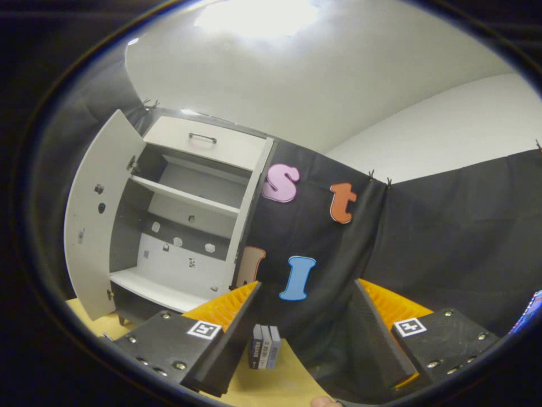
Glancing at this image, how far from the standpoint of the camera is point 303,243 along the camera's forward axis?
89.6 cm

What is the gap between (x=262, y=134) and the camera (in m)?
0.645

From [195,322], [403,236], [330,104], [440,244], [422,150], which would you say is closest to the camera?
[195,322]

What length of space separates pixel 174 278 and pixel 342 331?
3.371 ft

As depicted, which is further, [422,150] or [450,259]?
[422,150]

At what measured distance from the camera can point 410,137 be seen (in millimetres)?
1047

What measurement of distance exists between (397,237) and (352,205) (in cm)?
34.2

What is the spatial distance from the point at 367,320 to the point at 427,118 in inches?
68.53

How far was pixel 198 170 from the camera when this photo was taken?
82.4cm

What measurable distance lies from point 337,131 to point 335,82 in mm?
835

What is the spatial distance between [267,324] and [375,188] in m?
1.160

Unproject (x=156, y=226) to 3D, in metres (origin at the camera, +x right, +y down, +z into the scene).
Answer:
(-0.573, 0.119, 0.742)

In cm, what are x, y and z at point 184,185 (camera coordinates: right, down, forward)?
(-43.1, -9.9, 81.1)

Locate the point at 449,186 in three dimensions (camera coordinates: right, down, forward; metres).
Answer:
(0.901, -0.112, 0.571)

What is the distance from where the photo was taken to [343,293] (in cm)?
83.2

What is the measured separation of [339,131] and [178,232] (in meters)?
2.176

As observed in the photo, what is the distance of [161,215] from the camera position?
0.755 meters

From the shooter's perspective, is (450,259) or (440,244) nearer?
(450,259)

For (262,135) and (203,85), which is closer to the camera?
(262,135)

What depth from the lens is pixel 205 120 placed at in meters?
0.617

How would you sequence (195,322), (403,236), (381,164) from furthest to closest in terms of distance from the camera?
(381,164) > (403,236) > (195,322)

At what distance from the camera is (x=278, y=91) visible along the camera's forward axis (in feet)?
5.360

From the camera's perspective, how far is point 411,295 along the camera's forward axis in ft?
1.670
